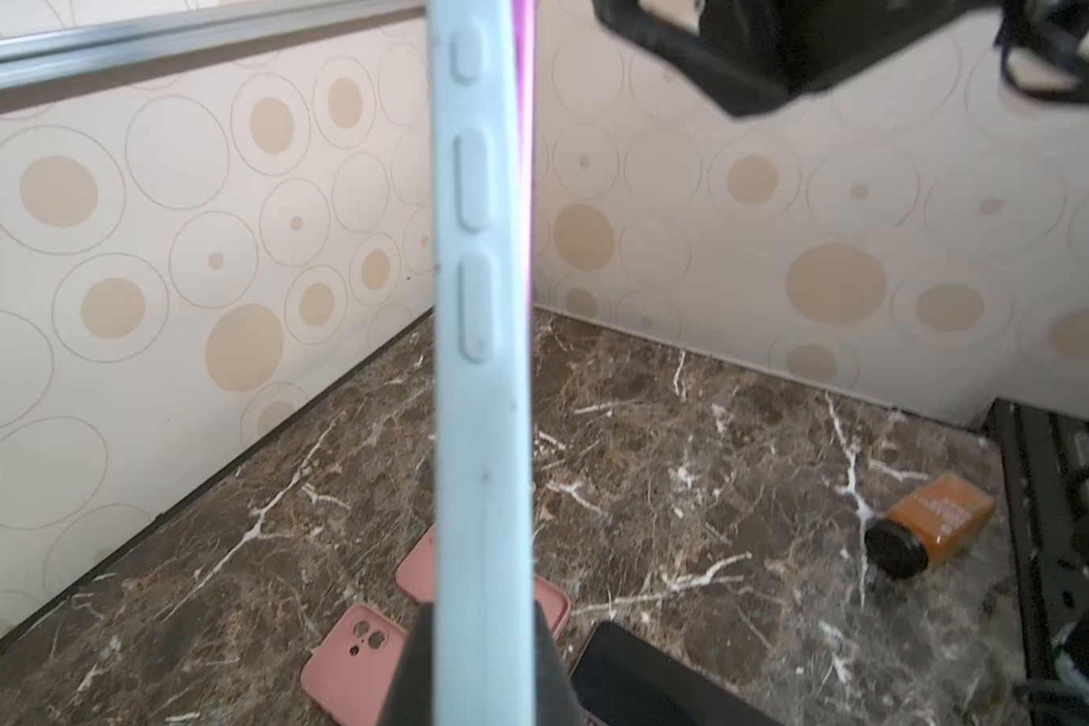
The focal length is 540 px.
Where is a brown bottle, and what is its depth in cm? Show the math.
Position in the image: (937, 517)
Opposite edges: (877, 566), (977, 488)
Size in pixels = √((977 − 877)² + (566 − 488)²) = 127 px
Actual size ≈ 11.1 cm
Distance = focal length × actual size ÷ size in pixels = 540 × 11.1 ÷ 127 = 47.2 cm
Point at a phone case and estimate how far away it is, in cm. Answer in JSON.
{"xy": [351, 668], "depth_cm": 43.2}
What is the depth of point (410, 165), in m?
0.817
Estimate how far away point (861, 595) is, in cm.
44.5
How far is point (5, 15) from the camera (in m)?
0.415
